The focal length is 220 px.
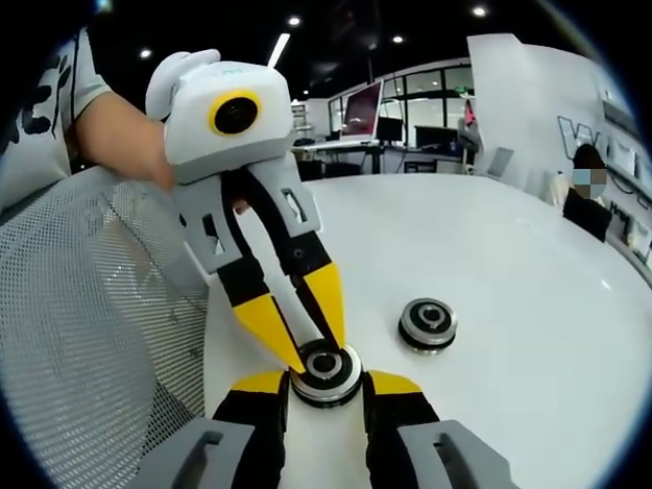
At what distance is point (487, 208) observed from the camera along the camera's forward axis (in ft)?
1.396

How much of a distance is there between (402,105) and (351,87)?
50.35 inches

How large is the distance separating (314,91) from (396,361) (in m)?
5.144

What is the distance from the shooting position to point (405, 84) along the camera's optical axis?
3024mm

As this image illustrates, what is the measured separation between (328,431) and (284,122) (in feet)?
0.543

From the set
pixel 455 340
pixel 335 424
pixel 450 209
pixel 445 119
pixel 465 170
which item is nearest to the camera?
pixel 335 424

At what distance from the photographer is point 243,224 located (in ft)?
1.180

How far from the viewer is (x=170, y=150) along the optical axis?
75mm

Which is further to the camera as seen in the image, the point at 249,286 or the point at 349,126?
the point at 349,126

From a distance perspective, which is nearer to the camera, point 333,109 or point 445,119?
point 445,119

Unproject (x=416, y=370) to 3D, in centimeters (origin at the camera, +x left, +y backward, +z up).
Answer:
(-6.0, -11.8, -8.1)

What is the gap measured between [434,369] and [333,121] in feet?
17.100

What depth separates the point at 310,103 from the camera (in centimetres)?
417.8

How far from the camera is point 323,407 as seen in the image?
9.8 centimetres

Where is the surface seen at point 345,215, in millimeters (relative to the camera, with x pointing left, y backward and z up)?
(-33, -371, 50)

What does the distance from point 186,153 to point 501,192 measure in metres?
0.891

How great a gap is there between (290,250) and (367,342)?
85 millimetres

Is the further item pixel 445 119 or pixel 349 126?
pixel 445 119

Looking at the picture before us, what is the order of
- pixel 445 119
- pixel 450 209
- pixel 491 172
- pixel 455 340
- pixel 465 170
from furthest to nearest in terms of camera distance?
1. pixel 445 119
2. pixel 465 170
3. pixel 491 172
4. pixel 450 209
5. pixel 455 340

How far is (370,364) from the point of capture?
12.7cm

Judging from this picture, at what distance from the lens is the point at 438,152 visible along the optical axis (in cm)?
197.6

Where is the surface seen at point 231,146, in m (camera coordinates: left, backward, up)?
(0.045, -0.092, 0.048)

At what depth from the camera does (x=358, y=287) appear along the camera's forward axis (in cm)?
20.0
